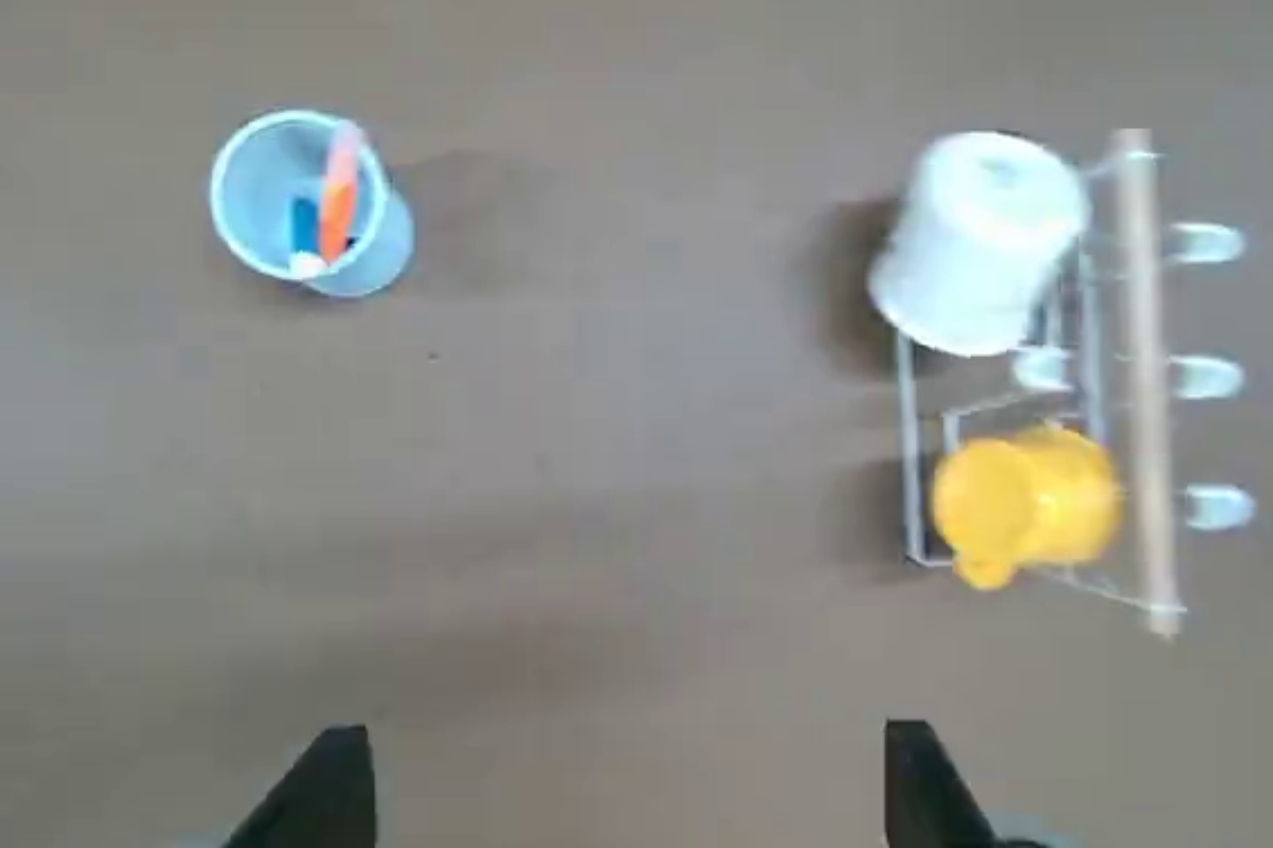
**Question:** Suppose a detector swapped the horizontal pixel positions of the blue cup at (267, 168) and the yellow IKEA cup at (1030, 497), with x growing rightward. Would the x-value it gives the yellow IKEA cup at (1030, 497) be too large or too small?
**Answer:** Too small.

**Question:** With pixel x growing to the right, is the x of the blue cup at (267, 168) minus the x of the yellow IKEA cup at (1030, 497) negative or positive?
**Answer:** Negative.

